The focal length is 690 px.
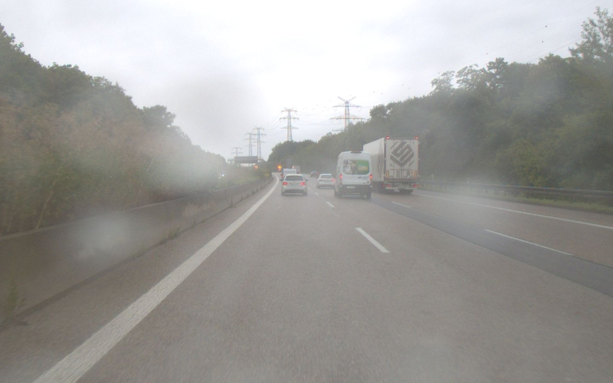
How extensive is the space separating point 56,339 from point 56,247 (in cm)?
250

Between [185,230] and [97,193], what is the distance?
24.4ft

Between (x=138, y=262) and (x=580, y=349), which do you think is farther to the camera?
(x=138, y=262)

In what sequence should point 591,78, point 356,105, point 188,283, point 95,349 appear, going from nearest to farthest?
point 95,349
point 188,283
point 591,78
point 356,105

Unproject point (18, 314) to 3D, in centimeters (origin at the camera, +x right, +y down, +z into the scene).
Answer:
(-291, 118, 704)

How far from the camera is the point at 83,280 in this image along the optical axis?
9.21 m

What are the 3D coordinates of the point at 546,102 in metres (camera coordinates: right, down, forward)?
(27.23, -9.66, 77.58)

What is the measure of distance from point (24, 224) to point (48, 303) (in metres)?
0.98

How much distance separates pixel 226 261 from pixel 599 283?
19.7 ft

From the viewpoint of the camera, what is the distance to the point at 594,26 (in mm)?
35655

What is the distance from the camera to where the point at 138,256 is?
12.3 m

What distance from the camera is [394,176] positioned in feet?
161

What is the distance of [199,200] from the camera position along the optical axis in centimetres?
2163

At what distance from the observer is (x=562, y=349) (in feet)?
20.3

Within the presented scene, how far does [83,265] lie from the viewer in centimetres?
953

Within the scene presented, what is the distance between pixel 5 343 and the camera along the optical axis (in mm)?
6214

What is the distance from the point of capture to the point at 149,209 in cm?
1419

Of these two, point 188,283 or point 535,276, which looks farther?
point 535,276

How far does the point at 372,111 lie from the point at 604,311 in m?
41.7

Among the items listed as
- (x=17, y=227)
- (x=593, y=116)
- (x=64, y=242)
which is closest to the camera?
(x=17, y=227)

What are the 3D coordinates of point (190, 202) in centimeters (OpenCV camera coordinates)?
(-334, 30, 1984)

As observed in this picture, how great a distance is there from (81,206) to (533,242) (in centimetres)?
1029

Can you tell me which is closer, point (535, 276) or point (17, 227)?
point (17, 227)
